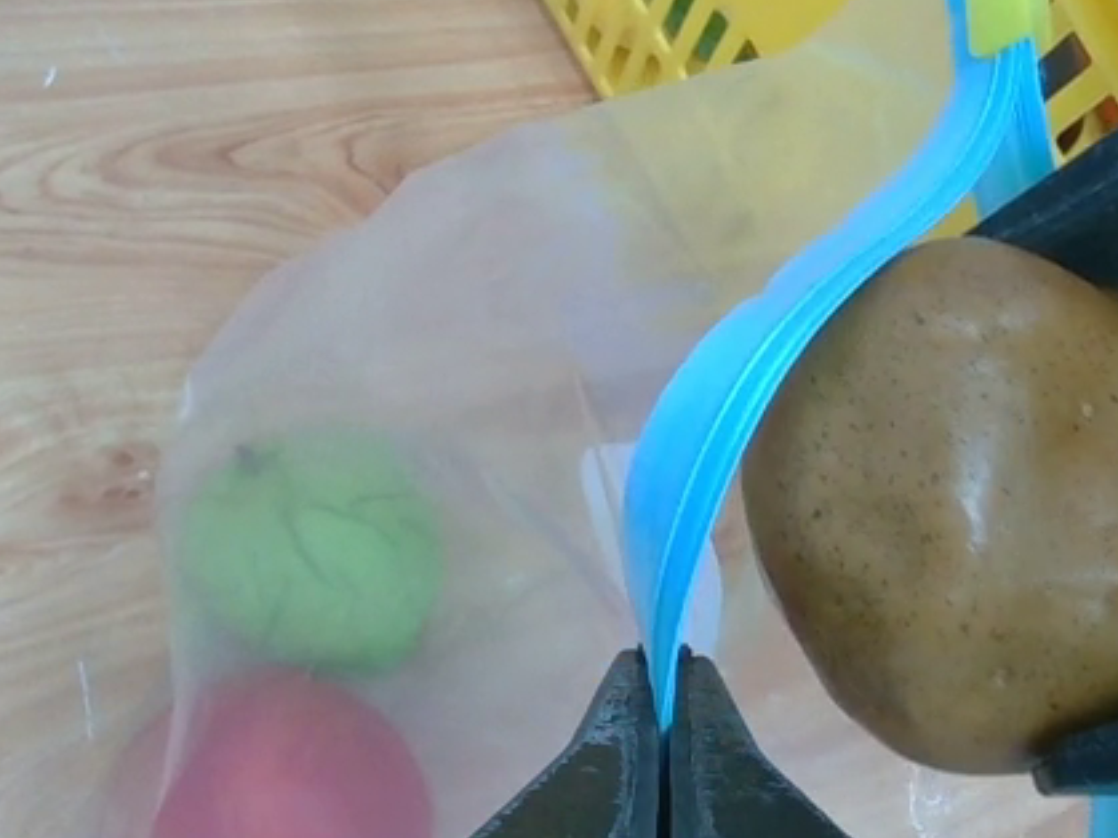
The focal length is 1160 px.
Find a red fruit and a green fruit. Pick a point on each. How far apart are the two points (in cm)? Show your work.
Red fruit: at (284, 783), depth: about 31.9 cm
Green fruit: at (318, 548), depth: about 34.4 cm
Offset in the image plane: about 6.5 cm
Depth offset = 34.4 - 31.9 = 2.5 cm
Straight-line distance = sqrt(offset in the image plane^2 + depth offset^2) = sqrt(6.5^2 + 2.5^2) = 7.0 cm
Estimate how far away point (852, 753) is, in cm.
41.3
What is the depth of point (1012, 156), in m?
0.16
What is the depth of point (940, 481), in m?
0.13
